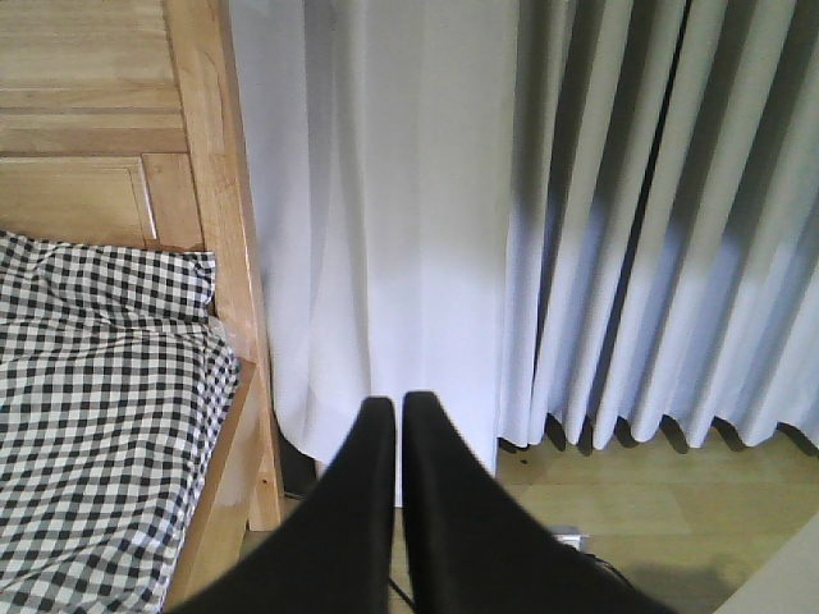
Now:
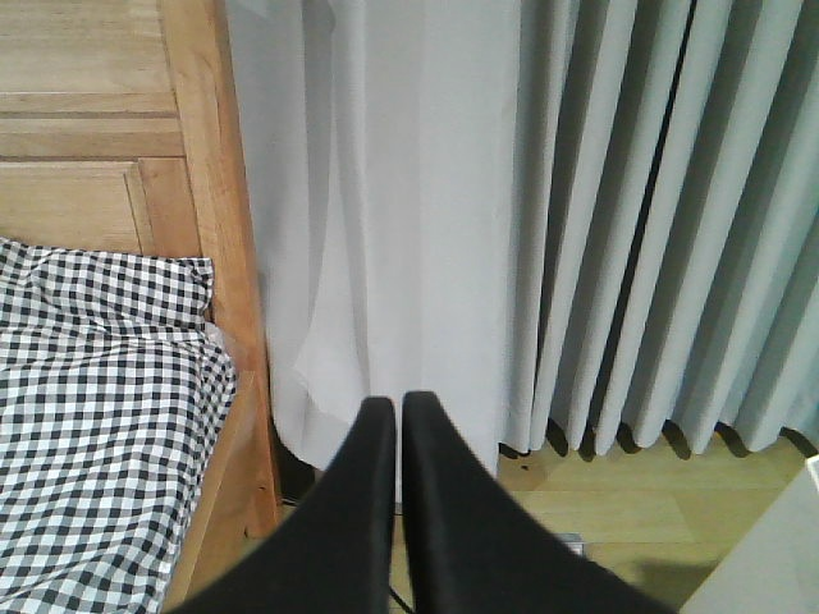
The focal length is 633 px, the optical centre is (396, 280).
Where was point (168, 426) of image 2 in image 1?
[173, 416]
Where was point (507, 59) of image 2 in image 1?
[506, 56]
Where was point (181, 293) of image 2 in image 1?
[184, 287]
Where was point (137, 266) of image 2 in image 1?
[141, 260]
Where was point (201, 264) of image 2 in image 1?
[204, 258]
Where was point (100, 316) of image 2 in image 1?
[105, 309]
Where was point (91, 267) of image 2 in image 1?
[96, 261]
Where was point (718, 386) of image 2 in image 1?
[715, 381]
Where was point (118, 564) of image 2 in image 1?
[124, 548]
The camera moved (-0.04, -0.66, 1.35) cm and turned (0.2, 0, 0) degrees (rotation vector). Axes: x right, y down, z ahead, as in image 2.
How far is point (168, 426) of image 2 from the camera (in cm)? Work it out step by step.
Same point in image 1: (173, 416)
Lens distortion: small
Without the rotation = (173, 416) rotated by (-0.2, 0, 0) degrees = (173, 418)
Parallax in y = 418 - 426 = -8 px, too small to triangulate
Depth by eye ≈ 71.8 cm
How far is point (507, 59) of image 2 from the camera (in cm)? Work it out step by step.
Same point in image 1: (506, 56)
Lens distortion: small
Without the rotation = (506, 56) rotated by (-0.2, 0, 0) degrees = (506, 58)
Parallax in x = 506 - 507 = -1 px, too small to triangulate
Depth by eye ≈ 88.9 cm
